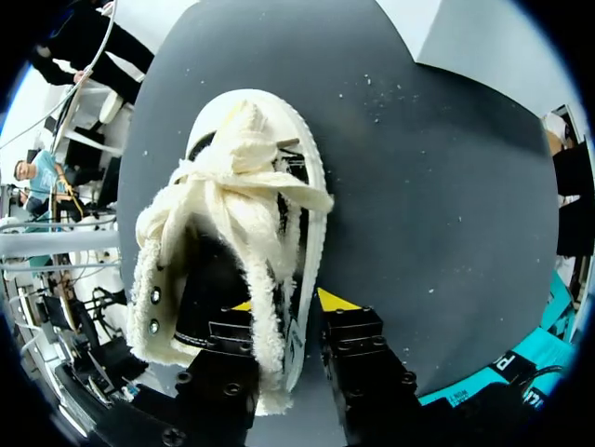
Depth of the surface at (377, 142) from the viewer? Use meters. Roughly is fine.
0.14 meters.

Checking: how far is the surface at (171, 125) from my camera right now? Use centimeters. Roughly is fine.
17 centimeters.

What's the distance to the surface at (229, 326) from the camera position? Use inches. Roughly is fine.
3 inches.

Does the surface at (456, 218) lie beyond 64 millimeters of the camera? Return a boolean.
True

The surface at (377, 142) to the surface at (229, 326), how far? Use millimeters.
155 millimeters.

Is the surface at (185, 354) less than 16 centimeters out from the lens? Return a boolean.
True

